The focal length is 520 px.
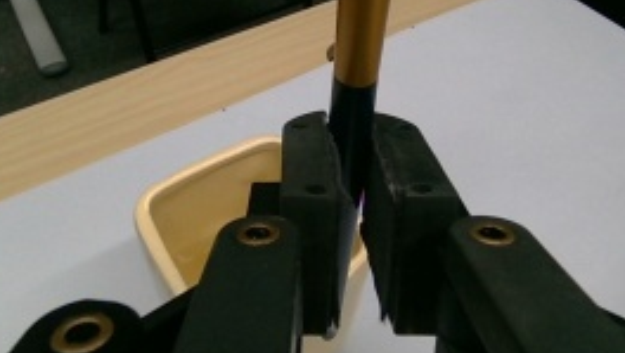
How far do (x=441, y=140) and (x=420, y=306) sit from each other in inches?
13.00

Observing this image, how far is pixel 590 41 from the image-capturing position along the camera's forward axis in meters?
0.493

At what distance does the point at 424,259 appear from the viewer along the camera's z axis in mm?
82

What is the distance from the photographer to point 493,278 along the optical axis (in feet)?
0.208

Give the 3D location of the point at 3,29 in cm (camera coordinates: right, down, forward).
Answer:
(-85.4, -40.6, 140.4)

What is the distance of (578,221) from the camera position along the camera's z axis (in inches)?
14.29

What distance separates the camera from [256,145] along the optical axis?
9.54 inches

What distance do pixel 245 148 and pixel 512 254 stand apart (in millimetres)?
184

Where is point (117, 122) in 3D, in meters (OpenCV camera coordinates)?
(-0.159, -0.045, 0.419)

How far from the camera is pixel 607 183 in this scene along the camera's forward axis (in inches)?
15.18

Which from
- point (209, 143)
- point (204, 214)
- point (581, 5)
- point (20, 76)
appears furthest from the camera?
point (20, 76)

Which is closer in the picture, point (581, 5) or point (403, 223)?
point (403, 223)

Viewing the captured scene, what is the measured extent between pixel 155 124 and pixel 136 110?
24 millimetres

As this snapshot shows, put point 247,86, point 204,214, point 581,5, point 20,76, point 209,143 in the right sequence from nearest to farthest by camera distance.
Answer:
1. point 204,214
2. point 209,143
3. point 247,86
4. point 581,5
5. point 20,76

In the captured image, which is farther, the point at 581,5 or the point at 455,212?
the point at 581,5

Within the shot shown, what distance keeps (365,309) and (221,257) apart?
25.6 cm

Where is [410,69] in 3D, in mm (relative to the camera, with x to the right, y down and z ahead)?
(87, -94, 449)

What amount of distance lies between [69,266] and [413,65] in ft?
1.034

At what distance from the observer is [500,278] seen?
0.208 feet

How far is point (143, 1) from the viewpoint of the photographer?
1.491 metres

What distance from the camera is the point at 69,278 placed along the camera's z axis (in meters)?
0.314

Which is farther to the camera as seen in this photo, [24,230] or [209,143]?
[209,143]

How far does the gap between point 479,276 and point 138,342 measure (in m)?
0.042
